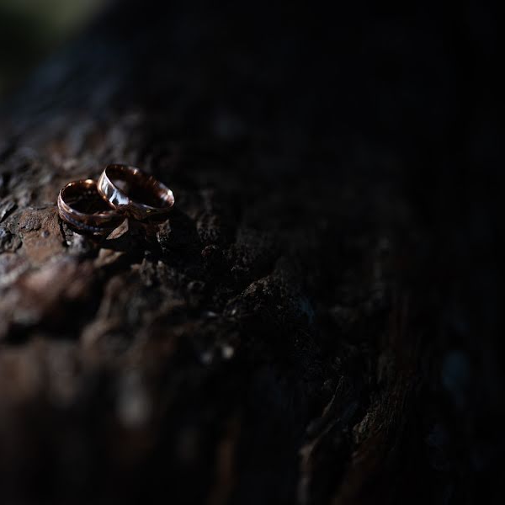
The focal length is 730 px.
What would the pair of wedding rings measure tip to tip in cm? 3.2
what is distance of the pair of wedding rings to the camera
Use cm. 19.6
